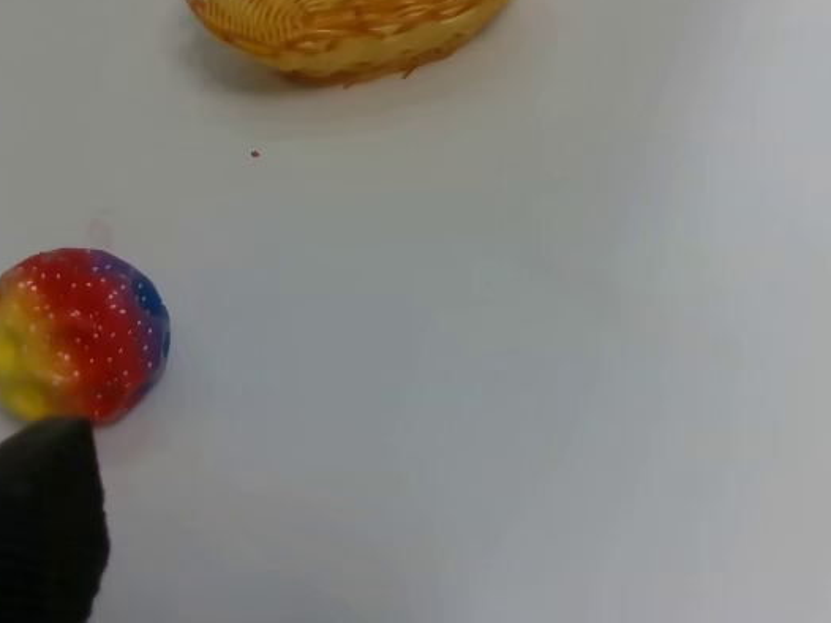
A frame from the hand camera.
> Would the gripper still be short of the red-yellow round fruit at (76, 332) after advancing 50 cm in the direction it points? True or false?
false
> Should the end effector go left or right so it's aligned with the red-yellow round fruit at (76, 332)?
left
